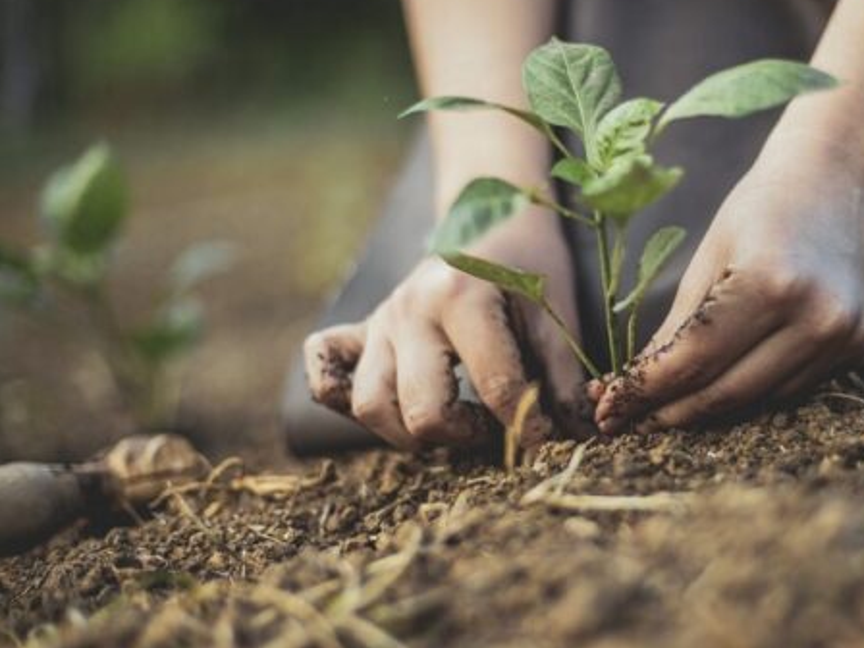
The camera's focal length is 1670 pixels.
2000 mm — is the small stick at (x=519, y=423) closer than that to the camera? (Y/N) Y
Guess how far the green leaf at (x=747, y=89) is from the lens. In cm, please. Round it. The green leaf at (x=747, y=89) has a depth from the camera of 59 cm.
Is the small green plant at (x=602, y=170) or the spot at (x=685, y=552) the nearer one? The nearer to the camera, of the small green plant at (x=602, y=170) and the spot at (x=685, y=552), is the spot at (x=685, y=552).
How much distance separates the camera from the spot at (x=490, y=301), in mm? The range from the camera to the spot at (x=490, y=301) is 725 mm.
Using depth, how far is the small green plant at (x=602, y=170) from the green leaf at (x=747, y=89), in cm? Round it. The 3D distance between the small green plant at (x=602, y=170) and the green leaf at (x=747, y=89) comes to 9 cm.
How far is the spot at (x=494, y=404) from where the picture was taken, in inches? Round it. The range from the camera to the spot at (x=494, y=404) is 28 in.
